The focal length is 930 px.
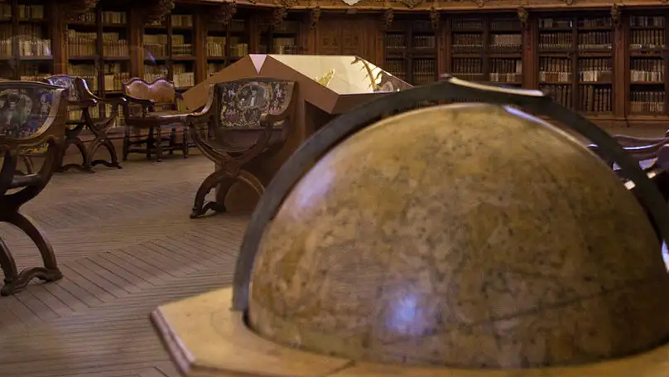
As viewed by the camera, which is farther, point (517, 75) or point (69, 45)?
point (517, 75)

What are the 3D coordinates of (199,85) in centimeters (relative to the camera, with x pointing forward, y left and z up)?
(730, 105, 81)

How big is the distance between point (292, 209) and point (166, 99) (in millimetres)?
8755

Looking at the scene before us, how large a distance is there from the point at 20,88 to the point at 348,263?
372cm

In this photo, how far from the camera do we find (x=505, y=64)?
587 inches

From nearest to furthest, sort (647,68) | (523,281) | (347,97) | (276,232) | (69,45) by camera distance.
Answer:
1. (523,281)
2. (276,232)
3. (347,97)
4. (69,45)
5. (647,68)

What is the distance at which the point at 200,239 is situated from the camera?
5.62m

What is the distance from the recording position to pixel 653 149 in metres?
4.32

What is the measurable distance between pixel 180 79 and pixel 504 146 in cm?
1188

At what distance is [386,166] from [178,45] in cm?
1208

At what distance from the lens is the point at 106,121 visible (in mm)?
9757

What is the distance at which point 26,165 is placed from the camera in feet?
31.4

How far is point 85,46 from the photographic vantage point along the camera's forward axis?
11.5 m

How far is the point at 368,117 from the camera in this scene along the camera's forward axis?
1268 mm

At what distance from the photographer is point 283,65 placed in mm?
6541

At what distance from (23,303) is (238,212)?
2487 mm

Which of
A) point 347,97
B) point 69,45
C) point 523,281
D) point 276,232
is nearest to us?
point 523,281

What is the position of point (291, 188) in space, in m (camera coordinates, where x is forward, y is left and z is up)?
(1.28, 0.06, 0.00)

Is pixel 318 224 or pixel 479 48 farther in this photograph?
pixel 479 48

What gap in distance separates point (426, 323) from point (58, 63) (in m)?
10.4

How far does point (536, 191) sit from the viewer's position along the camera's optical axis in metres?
1.06

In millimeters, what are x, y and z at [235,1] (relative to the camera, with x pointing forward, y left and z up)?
(12565, 1339, 2548)
